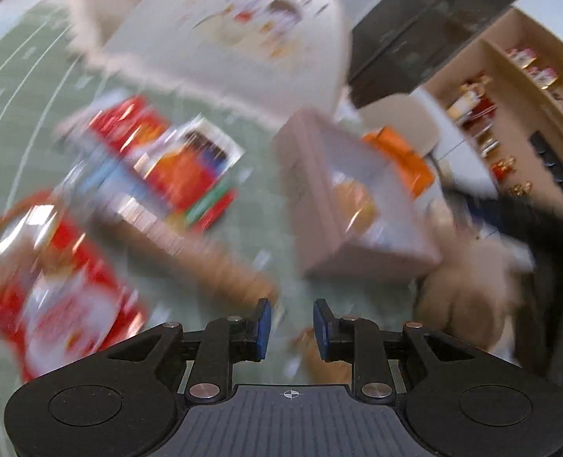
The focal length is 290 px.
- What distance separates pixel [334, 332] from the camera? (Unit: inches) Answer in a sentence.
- Relative to the camera, pixel [334, 332] sits at a depth of 3.9 inches.
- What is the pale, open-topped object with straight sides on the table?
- It is a box or bin with something inside it.
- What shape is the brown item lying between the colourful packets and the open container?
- Long and narrow, like a stick.
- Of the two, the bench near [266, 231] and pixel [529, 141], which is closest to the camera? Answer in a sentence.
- Between the bench near [266, 231] and pixel [529, 141], the one closer to the camera is the bench near [266, 231].
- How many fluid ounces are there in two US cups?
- Two US cups equal 16 US fluid ounces.
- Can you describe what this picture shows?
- A tilted, blurry view from above a black gripper shows a greenish tabletop with colourful packets and a pale open bin, with shelves of small items in the background.
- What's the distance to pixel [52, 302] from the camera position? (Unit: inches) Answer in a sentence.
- Measured from the camera, pixel [52, 302] is 4.9 inches away.
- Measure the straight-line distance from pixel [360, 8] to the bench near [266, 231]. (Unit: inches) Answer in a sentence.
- distance from pixel [360, 8] to the bench near [266, 231] is roughly 82.5 inches
